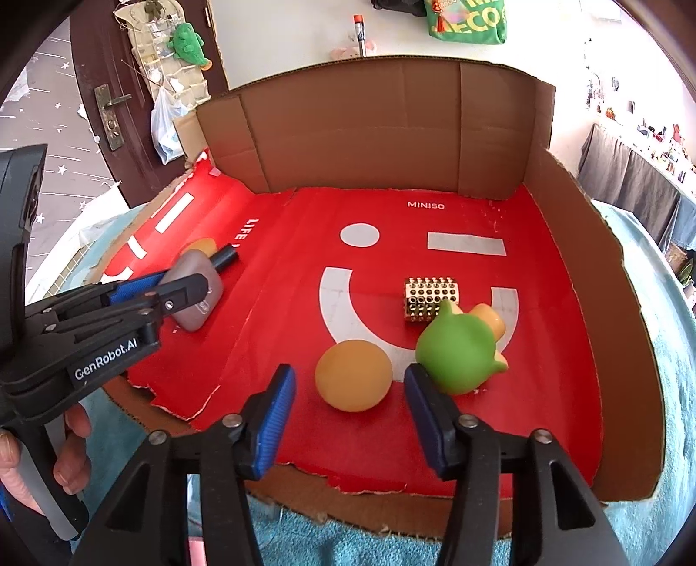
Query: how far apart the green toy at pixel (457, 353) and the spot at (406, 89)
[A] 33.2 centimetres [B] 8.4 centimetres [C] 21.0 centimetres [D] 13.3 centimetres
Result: [C]
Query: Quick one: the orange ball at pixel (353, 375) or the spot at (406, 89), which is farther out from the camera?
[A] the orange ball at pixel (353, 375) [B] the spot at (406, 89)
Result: [B]
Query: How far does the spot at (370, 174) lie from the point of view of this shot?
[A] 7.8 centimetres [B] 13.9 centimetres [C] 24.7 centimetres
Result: [C]
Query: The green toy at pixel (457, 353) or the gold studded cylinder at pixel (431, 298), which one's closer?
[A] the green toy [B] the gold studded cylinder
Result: [A]
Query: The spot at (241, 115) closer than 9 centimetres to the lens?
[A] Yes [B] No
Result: [B]
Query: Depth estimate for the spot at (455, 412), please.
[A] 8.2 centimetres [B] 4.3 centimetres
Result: [A]
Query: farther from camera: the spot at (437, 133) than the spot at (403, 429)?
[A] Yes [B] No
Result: [A]
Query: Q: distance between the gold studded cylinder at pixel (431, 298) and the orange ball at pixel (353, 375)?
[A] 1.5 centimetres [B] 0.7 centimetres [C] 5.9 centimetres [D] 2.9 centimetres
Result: [C]
